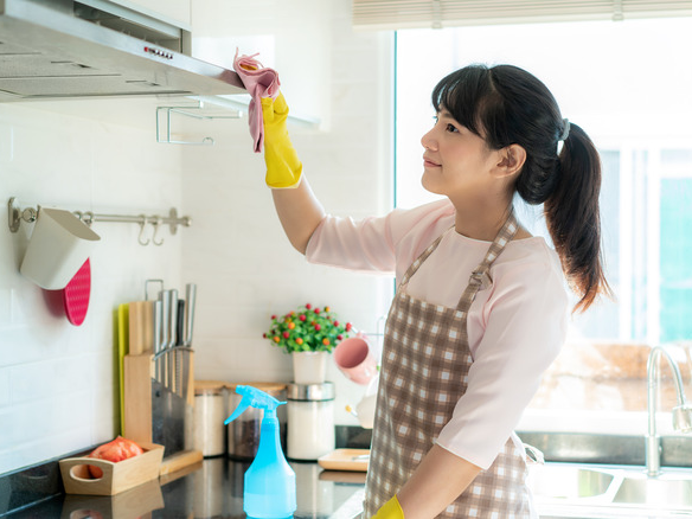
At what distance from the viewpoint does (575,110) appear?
2.47 m

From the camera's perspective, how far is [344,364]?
7.71 ft

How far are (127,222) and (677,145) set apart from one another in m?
1.41

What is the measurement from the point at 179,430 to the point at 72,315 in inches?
18.9

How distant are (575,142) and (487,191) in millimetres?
155

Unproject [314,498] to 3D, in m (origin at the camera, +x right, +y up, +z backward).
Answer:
(-0.07, -0.53, -2.09)

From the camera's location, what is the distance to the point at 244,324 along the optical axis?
2584 mm

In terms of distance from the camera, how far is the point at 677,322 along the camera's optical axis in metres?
2.46

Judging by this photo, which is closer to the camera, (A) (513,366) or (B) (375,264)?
(A) (513,366)

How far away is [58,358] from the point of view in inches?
81.3

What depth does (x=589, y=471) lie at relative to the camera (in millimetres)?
2338

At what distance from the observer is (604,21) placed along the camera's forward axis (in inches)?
96.2

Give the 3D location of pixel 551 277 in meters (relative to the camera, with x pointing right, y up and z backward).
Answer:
(0.30, -0.03, -1.36)

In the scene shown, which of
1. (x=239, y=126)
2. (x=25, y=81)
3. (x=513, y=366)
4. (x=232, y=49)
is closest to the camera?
(x=513, y=366)

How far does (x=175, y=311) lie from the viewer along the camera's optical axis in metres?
2.34

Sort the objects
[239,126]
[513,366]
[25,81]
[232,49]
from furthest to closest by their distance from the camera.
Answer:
[239,126], [232,49], [25,81], [513,366]

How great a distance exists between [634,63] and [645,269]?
538 mm

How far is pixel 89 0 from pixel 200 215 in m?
1.34

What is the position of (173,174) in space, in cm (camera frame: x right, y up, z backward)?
(-47, 23, -256)

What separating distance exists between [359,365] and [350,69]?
786 mm

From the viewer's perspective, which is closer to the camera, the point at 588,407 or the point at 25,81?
the point at 25,81

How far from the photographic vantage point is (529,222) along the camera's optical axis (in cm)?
159
